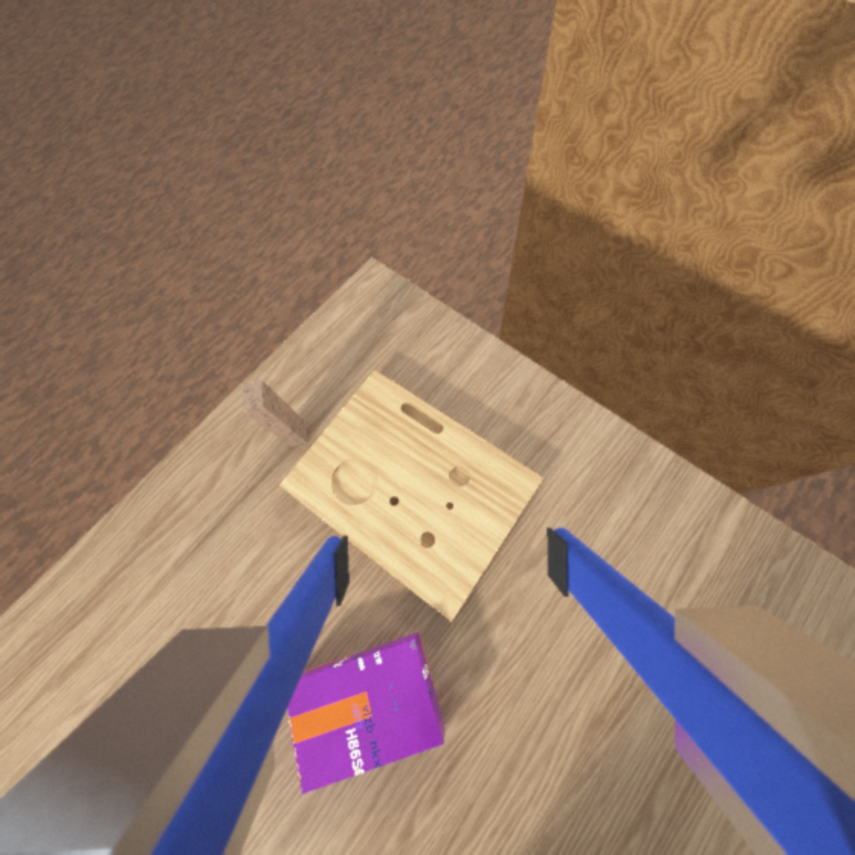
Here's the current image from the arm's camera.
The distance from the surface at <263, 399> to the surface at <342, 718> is 22.8 cm.
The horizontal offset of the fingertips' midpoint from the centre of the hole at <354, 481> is 10.6 cm.
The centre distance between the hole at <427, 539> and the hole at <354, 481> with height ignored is 7.9 cm.
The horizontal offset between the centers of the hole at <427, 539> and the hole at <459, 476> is 5.8 cm.
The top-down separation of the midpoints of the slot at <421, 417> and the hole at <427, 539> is 10.5 cm.
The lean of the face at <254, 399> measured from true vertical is 89 degrees.
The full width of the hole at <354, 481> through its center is 4.1 cm.
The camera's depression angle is 70 degrees.
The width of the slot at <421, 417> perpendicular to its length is 1.1 cm.
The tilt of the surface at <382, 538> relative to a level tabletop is 0 degrees.
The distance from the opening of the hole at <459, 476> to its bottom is 0.5 cm.
